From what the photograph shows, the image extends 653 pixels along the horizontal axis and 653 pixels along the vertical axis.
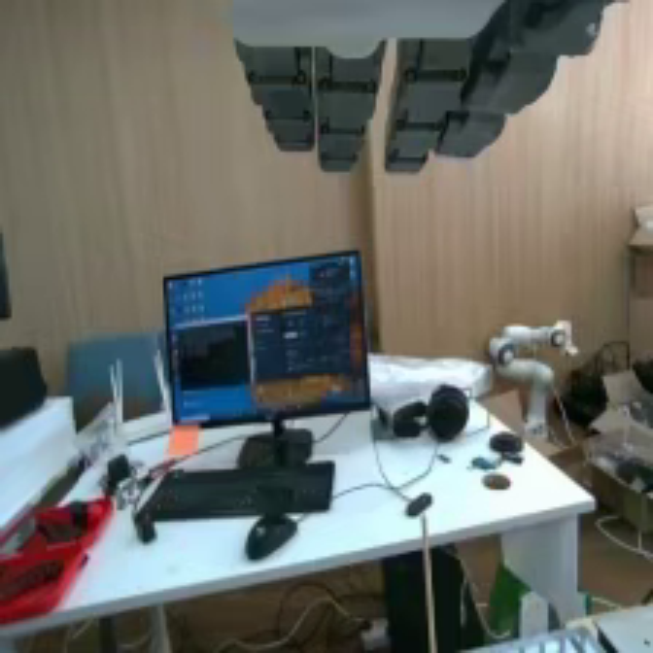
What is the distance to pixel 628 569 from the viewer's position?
1.630 metres

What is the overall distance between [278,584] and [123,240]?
6.424 ft

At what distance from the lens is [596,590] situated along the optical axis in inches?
61.39

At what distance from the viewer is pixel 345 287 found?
106.6cm

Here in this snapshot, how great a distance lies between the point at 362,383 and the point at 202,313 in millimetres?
457

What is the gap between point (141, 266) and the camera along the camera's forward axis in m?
2.701

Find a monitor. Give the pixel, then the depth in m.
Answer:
(269,342), 1.078 m

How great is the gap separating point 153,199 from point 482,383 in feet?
7.649

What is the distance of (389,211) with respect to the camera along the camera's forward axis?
8.347 ft

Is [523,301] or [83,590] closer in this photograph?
[83,590]

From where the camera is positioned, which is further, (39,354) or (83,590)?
(39,354)

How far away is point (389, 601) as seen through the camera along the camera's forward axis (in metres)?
1.071

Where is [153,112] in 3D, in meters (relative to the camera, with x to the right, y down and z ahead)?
(-1.169, -1.054, 2.608)

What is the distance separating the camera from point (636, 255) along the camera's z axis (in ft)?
9.317

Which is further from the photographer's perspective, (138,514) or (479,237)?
(479,237)

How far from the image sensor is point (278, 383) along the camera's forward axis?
3.537ft

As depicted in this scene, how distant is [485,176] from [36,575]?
268.1cm

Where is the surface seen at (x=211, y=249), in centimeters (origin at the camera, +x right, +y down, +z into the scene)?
(-81.1, -38.7, 270.9)
